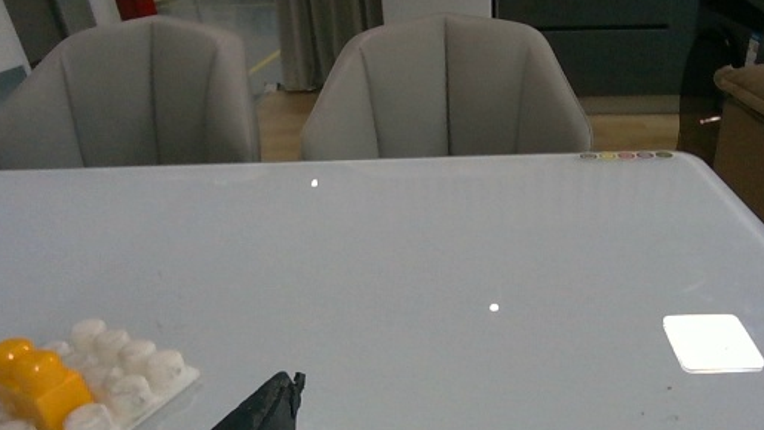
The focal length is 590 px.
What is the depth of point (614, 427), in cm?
43.4
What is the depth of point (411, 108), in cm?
100.2
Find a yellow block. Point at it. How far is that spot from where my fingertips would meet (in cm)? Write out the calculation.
Where the fingertips would meet: at (513, 376), depth ≈ 10.0 cm
Yellow block: at (37, 386), depth ≈ 40.0 cm
Ahead = object depth − fingertip depth = 40.0 − 10.0 = 30.0 cm
Right of the fingertips ≈ -30.1 cm
Down from the fingertips ≈ 7.5 cm
Straight-line distance = √(ahead² + right² + down²) = √(30.0² + (-30.1)² + 7.5²) = 43.2 cm
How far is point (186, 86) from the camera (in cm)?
98.7
